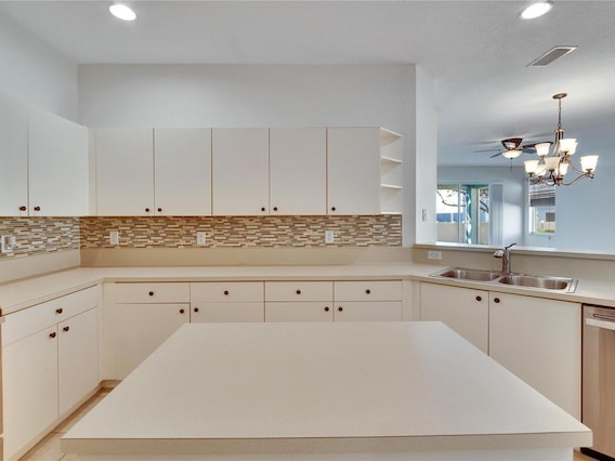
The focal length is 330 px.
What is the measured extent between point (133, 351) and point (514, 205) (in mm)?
8768

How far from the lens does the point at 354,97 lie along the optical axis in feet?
10.3

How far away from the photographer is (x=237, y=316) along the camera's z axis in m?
2.51

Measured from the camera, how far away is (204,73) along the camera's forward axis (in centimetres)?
309

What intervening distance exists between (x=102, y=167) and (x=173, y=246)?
88 centimetres

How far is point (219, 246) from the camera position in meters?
3.08

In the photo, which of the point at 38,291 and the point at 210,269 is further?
the point at 210,269

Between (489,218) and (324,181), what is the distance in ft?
22.9

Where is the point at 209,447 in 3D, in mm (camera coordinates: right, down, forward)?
(-181, 400, 612)

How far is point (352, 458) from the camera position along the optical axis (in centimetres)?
64

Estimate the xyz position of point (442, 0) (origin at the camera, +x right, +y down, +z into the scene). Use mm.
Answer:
(887, -1515, 2195)

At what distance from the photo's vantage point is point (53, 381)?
6.45ft

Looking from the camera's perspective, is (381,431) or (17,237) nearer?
(381,431)

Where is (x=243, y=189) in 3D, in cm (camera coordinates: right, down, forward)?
(-54, -34, 279)

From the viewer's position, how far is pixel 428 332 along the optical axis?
120 cm

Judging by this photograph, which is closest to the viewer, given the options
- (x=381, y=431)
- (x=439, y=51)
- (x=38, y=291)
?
(x=381, y=431)

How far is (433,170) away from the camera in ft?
11.4

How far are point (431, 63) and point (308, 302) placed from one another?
2.42 m

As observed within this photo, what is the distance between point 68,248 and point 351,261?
8.28 ft

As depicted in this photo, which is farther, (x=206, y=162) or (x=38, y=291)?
(x=206, y=162)

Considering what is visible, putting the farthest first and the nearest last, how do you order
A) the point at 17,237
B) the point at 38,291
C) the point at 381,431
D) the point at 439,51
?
the point at 439,51, the point at 17,237, the point at 38,291, the point at 381,431

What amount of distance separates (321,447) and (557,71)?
3974mm

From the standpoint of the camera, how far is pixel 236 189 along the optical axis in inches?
110
